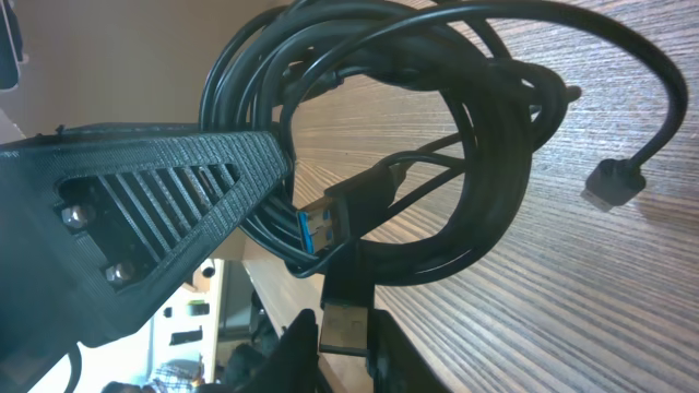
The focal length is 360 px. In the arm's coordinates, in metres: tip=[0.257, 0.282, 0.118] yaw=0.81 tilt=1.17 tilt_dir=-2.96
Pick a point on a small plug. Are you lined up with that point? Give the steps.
Small plug: pixel (615, 183)
Going straight down, the gripper lands at: (345, 325)
Error right in the image ≈ 0.010 m
Error up in the image ≈ 0.049 m
Image right, in the arm's axes = (cos(yaw), sin(yaw)) = (cos(0.81), sin(0.81)) = (0.689, 0.724)
Image up, in the arm's axes = (-sin(yaw), cos(yaw)) = (-0.724, 0.689)
Move = error right · image right + error up · image up = 0.010 · (0.689, 0.724) + 0.049 · (-0.724, 0.689) = (-0.029, 0.041) m
Target = tip + move = (0.257, 0.282) + (-0.029, 0.041) = (0.228, 0.323) m
Distance to move = √((-0.029)² + 0.041²) = 0.050 m
Lined up (within 0.02 m)? 0.050 ≥ 0.02, so no
